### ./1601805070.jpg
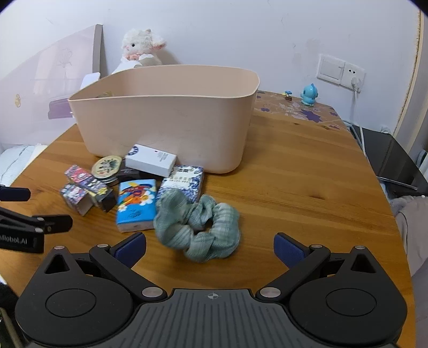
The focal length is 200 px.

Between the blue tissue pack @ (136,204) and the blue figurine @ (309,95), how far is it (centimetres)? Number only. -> 56.6
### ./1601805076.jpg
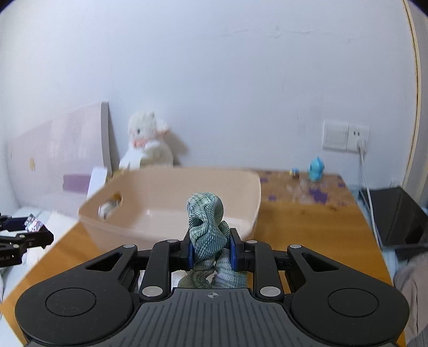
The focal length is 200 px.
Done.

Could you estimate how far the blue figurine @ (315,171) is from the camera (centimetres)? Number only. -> 54.6
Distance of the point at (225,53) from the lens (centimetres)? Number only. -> 50.8
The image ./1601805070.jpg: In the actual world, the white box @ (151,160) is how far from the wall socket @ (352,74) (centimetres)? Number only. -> 67.3
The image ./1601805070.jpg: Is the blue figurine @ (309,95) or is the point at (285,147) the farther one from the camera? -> blue figurine @ (309,95)
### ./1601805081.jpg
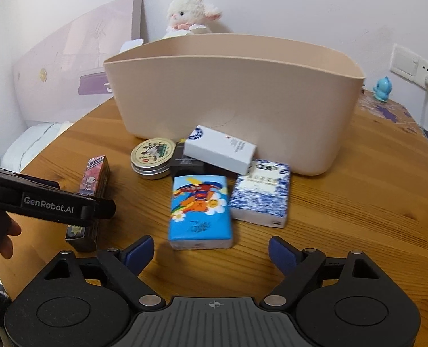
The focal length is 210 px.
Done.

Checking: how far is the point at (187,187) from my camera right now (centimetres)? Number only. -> 18.2
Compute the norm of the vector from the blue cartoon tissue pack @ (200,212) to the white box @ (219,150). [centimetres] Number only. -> 5.8
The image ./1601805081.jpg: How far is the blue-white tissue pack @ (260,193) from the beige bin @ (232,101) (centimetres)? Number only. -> 8.1
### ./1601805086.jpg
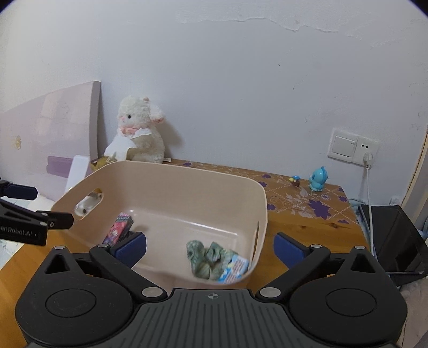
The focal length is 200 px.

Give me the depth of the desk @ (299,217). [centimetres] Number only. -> 42.7
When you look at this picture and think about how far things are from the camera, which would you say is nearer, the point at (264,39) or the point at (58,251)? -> point at (58,251)
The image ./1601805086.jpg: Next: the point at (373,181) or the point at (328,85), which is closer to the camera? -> point at (328,85)
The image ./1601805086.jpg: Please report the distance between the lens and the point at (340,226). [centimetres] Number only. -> 39.8
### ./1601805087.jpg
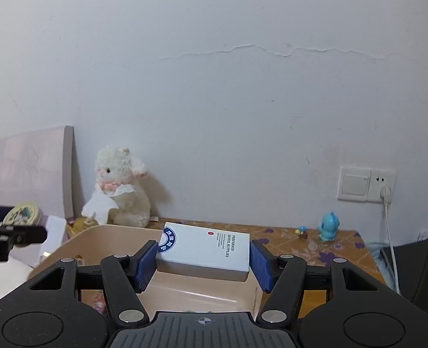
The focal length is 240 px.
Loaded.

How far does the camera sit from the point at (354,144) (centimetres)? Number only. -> 53.1
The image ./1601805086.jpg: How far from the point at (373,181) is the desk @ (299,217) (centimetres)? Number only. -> 36.4
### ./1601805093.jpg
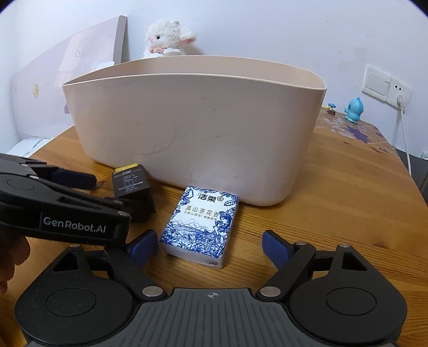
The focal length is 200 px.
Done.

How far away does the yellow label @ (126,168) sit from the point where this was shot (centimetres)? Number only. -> 18.3
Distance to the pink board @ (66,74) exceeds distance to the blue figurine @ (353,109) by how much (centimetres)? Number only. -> 20.6
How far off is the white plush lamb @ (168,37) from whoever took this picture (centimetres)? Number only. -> 41.6
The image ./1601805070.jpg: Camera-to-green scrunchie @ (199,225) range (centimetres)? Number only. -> 20.4
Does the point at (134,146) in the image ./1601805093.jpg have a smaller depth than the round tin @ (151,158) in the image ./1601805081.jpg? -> Yes.
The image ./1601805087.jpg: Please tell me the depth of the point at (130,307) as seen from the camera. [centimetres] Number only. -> 5.8
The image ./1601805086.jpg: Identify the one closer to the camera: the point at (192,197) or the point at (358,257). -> point at (358,257)
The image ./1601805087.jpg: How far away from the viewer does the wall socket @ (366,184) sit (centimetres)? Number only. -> 54.2
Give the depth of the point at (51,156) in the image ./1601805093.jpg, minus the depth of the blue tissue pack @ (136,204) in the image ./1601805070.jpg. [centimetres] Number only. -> 5.3
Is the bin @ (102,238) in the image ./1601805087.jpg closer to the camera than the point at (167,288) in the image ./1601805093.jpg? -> No.
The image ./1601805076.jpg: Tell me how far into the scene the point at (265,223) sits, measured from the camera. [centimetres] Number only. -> 42.0
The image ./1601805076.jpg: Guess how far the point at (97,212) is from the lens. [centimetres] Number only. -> 34.1
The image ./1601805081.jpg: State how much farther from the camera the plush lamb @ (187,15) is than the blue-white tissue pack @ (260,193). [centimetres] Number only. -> 27.2
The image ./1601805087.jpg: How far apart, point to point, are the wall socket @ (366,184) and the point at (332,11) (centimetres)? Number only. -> 45.5
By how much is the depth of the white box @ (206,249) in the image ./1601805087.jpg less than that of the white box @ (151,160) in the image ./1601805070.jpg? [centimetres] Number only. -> 10.9
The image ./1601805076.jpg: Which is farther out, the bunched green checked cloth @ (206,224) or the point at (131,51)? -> point at (131,51)
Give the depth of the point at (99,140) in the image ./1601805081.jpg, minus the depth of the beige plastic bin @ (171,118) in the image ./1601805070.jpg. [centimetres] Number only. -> 8.3
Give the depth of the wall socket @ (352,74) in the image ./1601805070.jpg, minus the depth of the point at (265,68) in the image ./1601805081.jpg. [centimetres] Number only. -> 31.8
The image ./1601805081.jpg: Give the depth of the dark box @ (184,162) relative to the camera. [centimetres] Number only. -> 19.3
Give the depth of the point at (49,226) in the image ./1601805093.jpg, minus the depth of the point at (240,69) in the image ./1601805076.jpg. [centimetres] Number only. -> -45.6
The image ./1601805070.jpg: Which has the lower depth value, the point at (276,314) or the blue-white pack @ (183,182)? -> point at (276,314)
